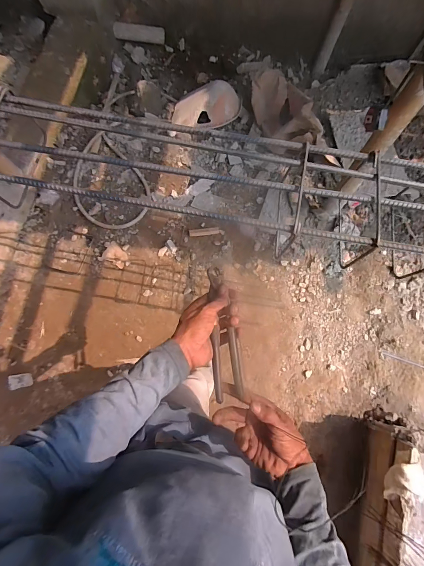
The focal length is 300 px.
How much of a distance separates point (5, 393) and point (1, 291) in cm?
44.9

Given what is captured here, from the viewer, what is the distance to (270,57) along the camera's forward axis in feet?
7.030

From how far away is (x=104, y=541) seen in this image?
0.697ft

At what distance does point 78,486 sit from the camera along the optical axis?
36.7 centimetres

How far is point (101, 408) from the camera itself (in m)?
0.392

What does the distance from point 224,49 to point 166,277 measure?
5.864 ft

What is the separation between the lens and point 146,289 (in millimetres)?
1433

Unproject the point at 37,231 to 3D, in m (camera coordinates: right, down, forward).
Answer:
(-0.862, -0.253, 1.515)

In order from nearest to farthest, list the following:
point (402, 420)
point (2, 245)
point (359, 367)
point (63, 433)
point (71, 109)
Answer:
point (63, 433) < point (71, 109) < point (402, 420) < point (359, 367) < point (2, 245)

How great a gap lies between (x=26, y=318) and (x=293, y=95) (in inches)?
71.23

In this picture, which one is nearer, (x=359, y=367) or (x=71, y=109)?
(x=71, y=109)

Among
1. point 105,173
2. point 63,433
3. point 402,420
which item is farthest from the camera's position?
point 105,173

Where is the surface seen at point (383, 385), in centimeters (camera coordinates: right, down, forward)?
(72.0, 42.8, 125.8)

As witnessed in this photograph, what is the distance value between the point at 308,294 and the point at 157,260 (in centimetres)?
74.1

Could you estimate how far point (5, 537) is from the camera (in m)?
0.206

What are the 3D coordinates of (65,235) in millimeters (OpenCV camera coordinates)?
(-723, -234, 1513)

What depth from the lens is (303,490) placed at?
432 millimetres

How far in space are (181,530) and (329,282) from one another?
133.2 cm

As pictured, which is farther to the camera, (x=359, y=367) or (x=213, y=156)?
(x=213, y=156)

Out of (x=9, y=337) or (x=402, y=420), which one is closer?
(x=402, y=420)

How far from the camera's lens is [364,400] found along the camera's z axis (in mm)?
1265

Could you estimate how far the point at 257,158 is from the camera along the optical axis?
168.8cm

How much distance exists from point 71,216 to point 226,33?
168.0 centimetres
